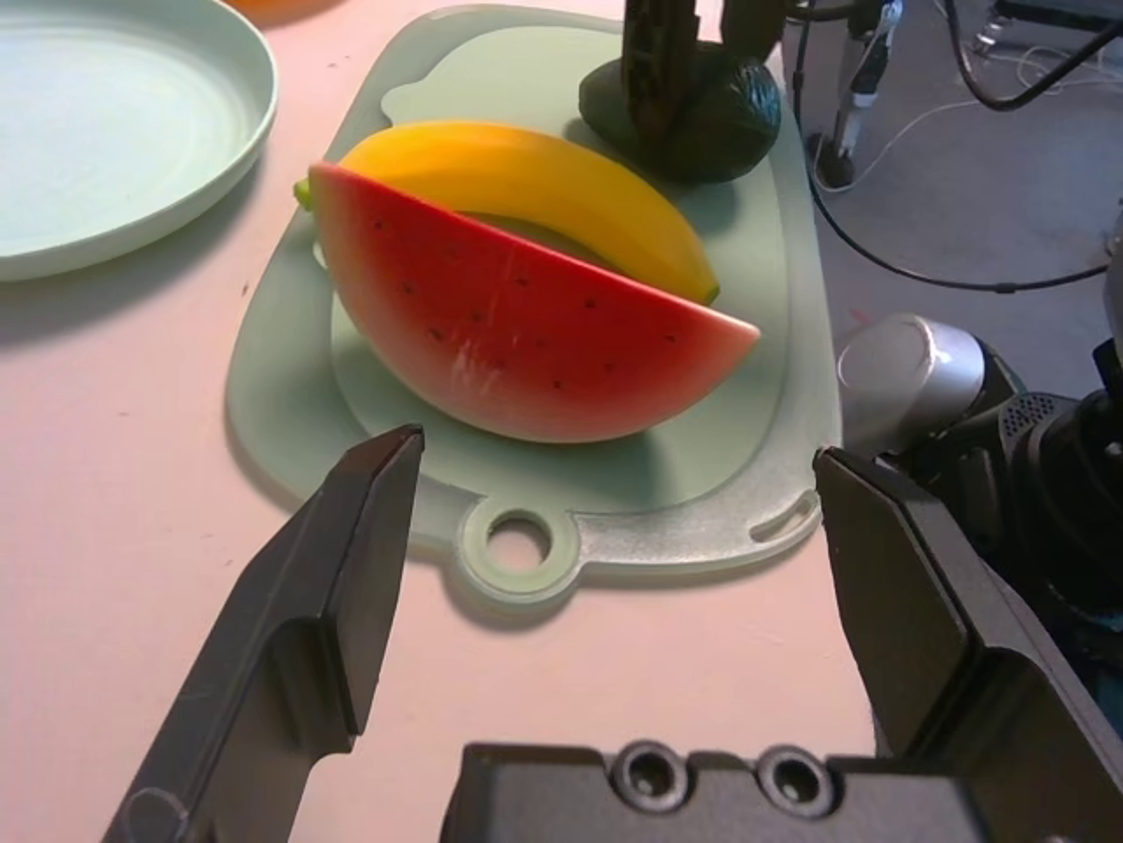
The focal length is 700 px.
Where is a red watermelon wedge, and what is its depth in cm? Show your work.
Position in the image: (539, 346)
Endpoints: (328, 266), (690, 405)
Apparent size = √((690 − 328)² + (405 − 266)²) = 388 px
True size ≈ 10.5 cm
Depth = focal length × true size ÷ apparent size = 700 × 10.5 ÷ 388 = 18.9 cm
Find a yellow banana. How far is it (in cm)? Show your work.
Position in the image: (462, 165)
Endpoints: (389, 130), (702, 248)
Apparent size = √((702 − 389)² + (248 − 130)²) = 335 px
True size ≈ 12.4 cm
Depth = focal length × true size ÷ apparent size = 700 × 12.4 ÷ 335 = 25.9 cm
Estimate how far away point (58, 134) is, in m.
0.267
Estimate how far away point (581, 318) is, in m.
0.179
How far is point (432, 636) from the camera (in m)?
0.178
